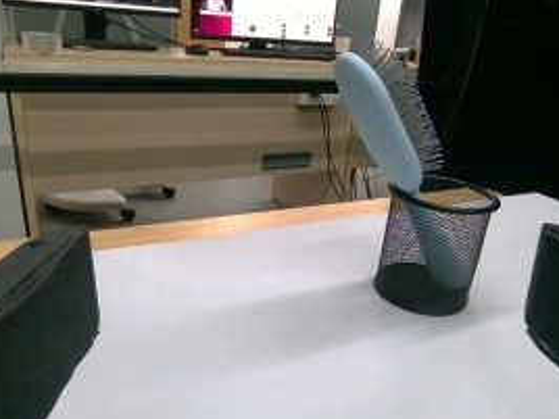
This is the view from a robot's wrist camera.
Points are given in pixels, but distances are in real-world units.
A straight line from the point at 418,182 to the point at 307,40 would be 171.5cm long.
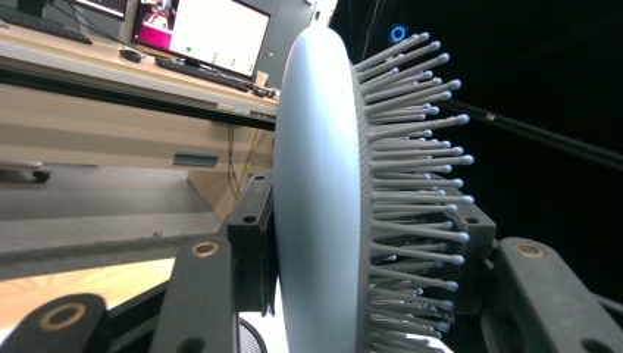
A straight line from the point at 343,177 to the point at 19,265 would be 150.1cm long.
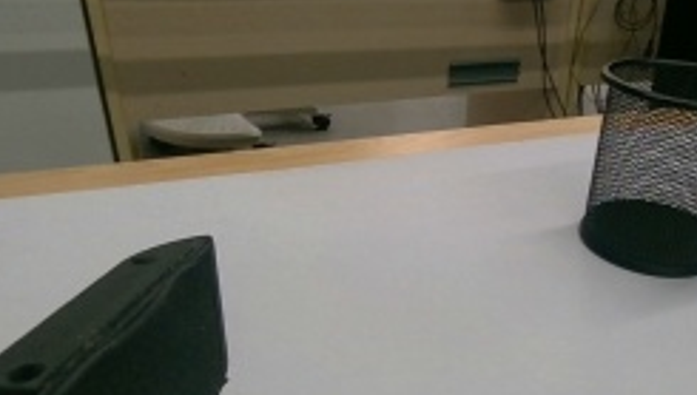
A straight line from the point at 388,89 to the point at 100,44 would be 64.6cm long.
